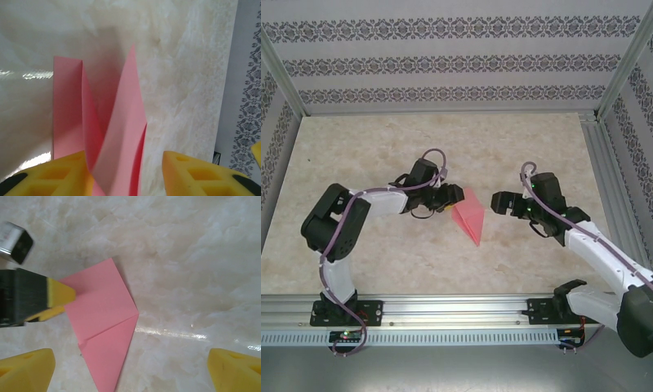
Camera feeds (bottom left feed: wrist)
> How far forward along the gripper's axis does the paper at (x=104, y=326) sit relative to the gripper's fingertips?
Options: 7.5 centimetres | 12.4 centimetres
12.4 centimetres
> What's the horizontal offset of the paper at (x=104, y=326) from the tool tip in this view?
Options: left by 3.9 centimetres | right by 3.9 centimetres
left by 3.9 centimetres
